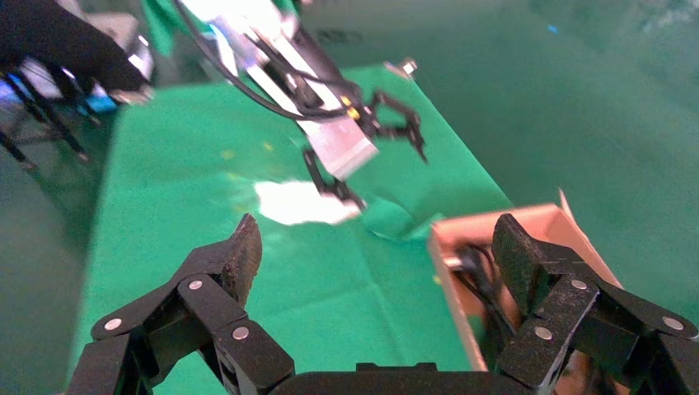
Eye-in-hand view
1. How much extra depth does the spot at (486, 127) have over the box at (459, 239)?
About 1.3 m further away.
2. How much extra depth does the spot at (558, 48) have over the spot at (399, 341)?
About 1.9 m further away.
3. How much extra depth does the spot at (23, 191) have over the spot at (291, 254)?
About 1.0 m further away.
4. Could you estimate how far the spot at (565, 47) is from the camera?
Its depth is about 2.4 m.
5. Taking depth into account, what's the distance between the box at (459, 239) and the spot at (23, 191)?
roughly 1.7 m
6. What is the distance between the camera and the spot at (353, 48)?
The camera is 2.3 m from the spot at (353, 48).
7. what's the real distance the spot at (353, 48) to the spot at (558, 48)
My estimate is 1.3 m.
